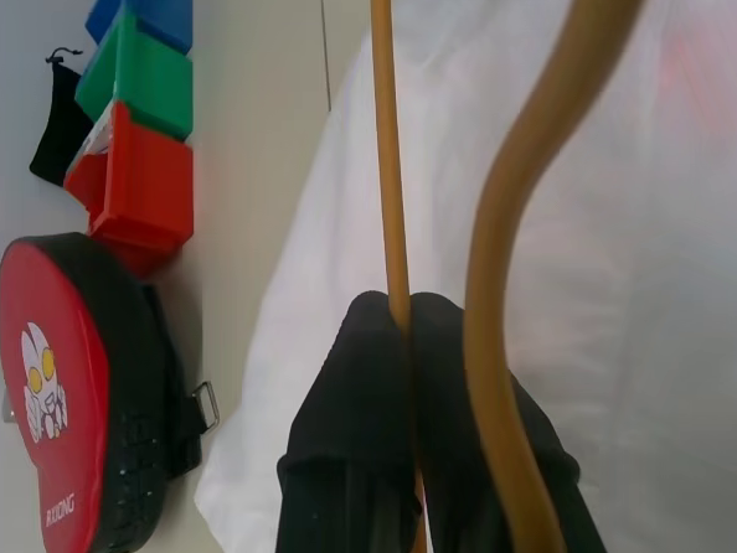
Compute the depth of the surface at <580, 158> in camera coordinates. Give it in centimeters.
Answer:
17 cm
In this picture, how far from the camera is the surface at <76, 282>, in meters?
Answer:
0.30 m
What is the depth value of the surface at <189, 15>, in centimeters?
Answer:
51 cm
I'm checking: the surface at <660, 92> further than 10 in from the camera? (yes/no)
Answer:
no
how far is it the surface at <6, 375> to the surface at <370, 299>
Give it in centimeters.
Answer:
44 cm
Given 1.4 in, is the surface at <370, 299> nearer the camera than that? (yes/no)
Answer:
no
